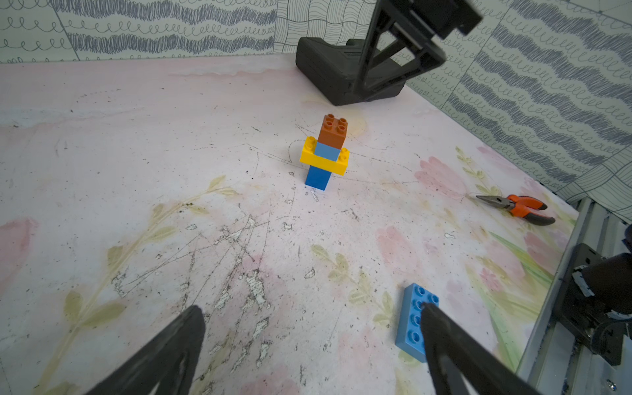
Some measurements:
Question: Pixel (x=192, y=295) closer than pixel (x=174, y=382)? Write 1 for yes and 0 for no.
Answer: 0

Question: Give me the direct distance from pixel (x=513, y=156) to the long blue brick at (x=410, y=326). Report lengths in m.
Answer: about 0.619 meters

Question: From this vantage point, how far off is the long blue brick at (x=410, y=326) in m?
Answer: about 0.227 meters

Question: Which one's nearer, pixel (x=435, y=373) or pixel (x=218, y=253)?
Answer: pixel (x=435, y=373)

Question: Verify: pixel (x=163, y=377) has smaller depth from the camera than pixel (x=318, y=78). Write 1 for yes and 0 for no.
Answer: 1

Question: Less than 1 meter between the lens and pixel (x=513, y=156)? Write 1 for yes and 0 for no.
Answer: 1

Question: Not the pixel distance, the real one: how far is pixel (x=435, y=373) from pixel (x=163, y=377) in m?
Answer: about 0.098 meters

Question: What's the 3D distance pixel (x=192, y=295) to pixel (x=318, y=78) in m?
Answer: about 0.464 meters

